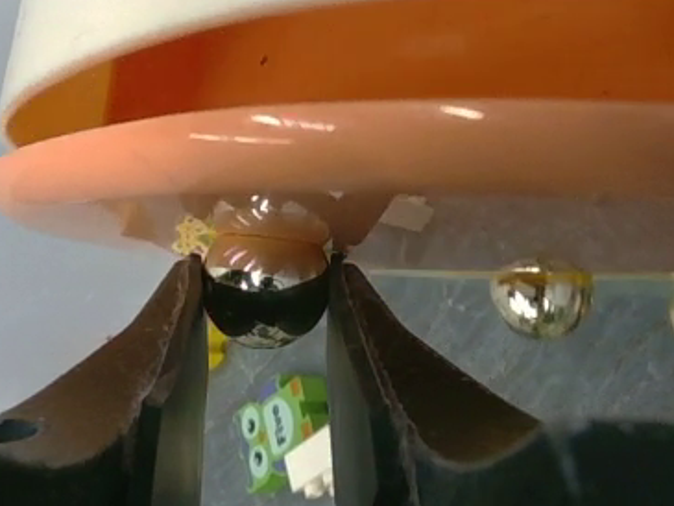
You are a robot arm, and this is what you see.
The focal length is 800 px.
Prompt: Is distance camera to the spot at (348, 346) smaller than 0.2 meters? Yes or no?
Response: yes

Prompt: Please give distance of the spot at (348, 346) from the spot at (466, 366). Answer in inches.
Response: approximately 11.0 inches

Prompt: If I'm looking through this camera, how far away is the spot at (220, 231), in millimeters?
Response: approximately 132 millimeters

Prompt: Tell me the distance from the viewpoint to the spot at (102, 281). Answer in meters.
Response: approximately 0.581 meters

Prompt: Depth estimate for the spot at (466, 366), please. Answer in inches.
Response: approximately 14.8 inches

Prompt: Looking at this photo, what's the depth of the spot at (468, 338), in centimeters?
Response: approximately 37.7 centimeters

